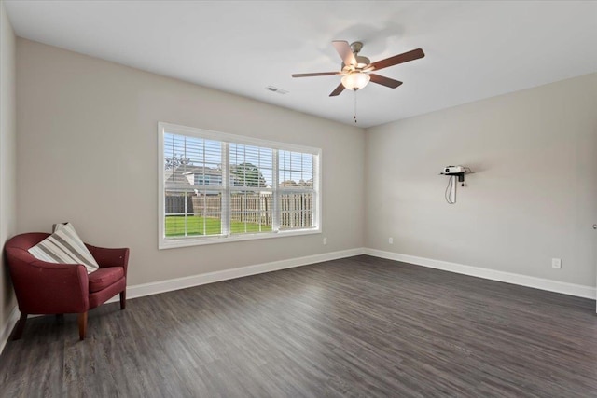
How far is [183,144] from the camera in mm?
3936

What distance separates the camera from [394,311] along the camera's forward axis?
3109 millimetres

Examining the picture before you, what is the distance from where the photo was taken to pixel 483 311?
3.12 meters

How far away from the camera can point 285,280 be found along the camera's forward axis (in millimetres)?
4309

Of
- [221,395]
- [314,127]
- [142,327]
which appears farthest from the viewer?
[314,127]

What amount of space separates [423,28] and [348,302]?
9.91 ft

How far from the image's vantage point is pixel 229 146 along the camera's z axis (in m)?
4.36

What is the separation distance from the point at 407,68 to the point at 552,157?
2.47m

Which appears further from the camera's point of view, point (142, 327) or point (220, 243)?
point (220, 243)

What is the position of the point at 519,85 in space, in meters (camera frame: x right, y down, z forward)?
(3.13, -1.61, 3.96)

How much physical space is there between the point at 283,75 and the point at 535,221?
4.11 metres

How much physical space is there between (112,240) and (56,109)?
5.10ft

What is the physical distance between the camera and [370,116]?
5406 millimetres

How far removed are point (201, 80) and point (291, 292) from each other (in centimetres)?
314

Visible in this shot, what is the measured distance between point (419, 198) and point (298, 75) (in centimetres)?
368

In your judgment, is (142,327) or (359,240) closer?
(142,327)

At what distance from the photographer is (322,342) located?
2.43 meters

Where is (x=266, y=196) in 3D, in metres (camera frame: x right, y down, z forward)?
(-0.56, -0.05, 4.89)

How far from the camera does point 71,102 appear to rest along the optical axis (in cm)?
310

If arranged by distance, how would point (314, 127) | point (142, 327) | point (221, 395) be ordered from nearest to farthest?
1. point (221, 395)
2. point (142, 327)
3. point (314, 127)

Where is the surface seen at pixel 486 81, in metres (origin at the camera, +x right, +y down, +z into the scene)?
(2.58, -1.61, 3.83)

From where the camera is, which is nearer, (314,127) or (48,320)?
(48,320)

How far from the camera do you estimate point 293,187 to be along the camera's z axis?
526 cm
